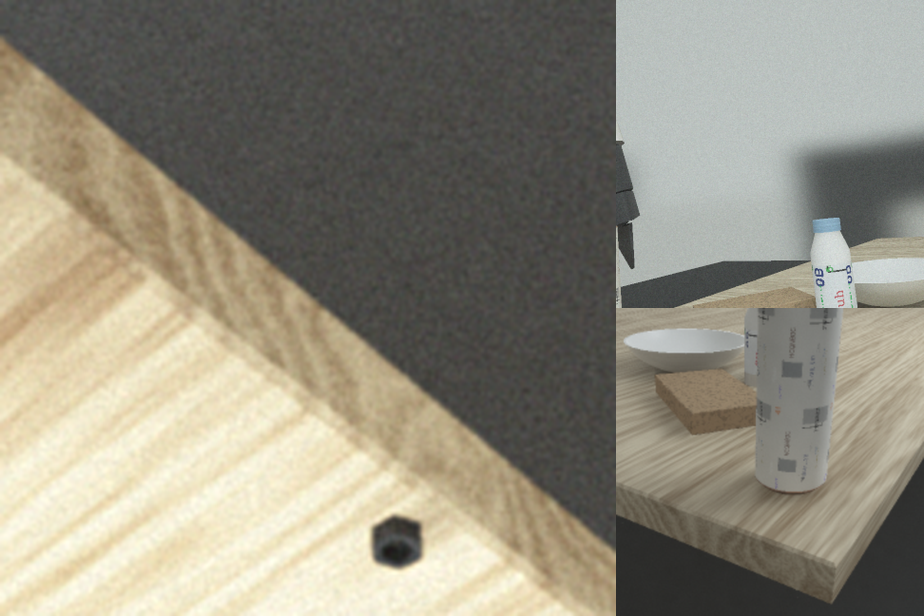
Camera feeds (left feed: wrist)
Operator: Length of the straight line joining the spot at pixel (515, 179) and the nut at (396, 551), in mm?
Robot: 743 mm.
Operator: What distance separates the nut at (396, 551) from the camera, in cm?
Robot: 20.6 cm.
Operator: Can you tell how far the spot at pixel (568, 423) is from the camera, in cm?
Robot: 107.6 cm.
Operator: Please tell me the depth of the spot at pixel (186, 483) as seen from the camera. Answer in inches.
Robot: 8.0 in.
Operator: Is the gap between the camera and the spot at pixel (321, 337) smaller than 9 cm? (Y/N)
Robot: N.
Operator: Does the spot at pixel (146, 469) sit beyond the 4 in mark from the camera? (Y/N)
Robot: Y.
